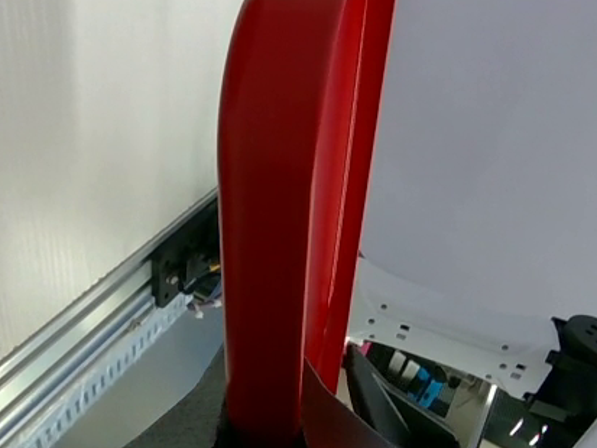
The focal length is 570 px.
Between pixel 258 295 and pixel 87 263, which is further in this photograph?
pixel 87 263

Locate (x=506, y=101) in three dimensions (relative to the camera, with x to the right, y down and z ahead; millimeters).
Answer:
(247, -144, 700)

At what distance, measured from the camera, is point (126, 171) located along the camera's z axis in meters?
0.412

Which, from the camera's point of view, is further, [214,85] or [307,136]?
[214,85]

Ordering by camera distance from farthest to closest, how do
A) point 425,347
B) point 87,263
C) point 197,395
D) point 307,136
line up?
point 425,347, point 87,263, point 197,395, point 307,136

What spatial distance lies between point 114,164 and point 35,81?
10.2 cm

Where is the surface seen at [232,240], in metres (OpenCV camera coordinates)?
(-0.009, 0.002, 0.072)

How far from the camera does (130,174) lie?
1.371 ft

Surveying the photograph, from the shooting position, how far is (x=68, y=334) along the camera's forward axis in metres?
0.420

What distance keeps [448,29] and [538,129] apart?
15.9cm

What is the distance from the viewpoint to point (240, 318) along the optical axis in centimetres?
7.7

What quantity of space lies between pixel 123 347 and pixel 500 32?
535 millimetres

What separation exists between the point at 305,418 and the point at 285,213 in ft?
0.119

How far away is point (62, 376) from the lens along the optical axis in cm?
43.1

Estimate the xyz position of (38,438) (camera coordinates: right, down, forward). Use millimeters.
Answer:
(-208, 171, 429)

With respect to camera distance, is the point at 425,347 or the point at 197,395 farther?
the point at 425,347

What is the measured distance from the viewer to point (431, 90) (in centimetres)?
73.5

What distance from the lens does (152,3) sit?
0.367 metres

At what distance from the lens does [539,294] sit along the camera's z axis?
796 mm

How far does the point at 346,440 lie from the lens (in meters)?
0.078

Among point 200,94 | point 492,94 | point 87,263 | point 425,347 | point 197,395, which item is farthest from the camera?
point 492,94

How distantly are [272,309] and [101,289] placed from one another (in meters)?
0.396

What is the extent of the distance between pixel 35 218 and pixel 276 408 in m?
0.304
